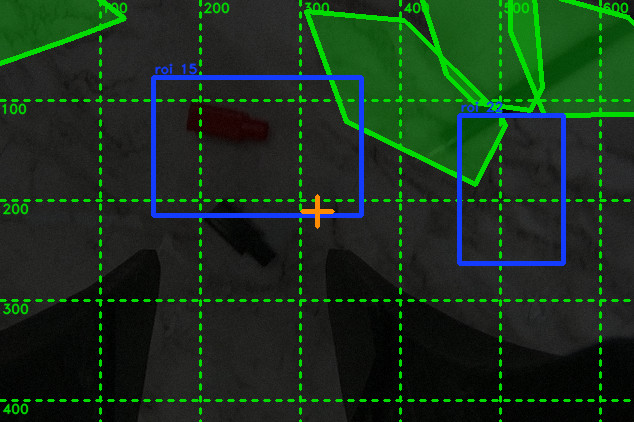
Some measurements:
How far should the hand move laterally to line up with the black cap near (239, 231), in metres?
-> left 0.004 meters
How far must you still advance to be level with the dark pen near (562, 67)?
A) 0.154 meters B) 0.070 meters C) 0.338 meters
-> B)
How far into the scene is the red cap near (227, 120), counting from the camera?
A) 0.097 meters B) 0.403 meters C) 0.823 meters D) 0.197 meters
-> D)
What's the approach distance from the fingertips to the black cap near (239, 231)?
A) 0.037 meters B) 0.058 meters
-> A)
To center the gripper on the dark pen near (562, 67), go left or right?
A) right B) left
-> A)
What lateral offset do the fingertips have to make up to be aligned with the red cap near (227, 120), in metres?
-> left 0.008 meters
